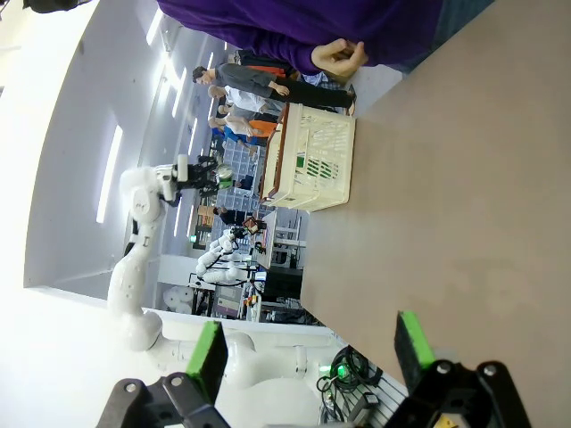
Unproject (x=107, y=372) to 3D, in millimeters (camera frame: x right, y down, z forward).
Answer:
(-1116, 979, 1780)

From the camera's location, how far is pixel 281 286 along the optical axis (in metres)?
3.739

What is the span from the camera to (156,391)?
0.091 metres

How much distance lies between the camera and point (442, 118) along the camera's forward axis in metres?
0.468

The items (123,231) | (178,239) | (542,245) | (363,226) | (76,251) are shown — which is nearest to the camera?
(542,245)

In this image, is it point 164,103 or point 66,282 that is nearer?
point 66,282

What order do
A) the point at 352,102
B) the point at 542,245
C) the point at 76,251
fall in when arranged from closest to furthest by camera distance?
the point at 542,245 → the point at 76,251 → the point at 352,102

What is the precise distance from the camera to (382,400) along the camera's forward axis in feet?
2.317

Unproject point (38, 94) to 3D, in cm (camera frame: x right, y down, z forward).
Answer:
(-171.4, -92.7, 175.1)

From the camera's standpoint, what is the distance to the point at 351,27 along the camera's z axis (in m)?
0.535

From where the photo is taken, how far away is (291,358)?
983mm

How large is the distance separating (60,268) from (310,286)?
2.252 metres

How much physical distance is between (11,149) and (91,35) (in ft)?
4.130

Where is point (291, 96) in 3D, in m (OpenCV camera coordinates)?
(0.139, -1.232, 2.983)

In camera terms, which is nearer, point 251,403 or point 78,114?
point 251,403

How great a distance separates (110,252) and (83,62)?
2.011m

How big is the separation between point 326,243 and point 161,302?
488.7 centimetres

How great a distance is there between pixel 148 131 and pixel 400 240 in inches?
162.11

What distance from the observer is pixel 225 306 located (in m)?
3.920

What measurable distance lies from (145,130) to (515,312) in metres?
4.291

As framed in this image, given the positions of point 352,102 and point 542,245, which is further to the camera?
point 352,102

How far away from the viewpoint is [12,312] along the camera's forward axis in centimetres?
172.0

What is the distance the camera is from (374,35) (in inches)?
21.78
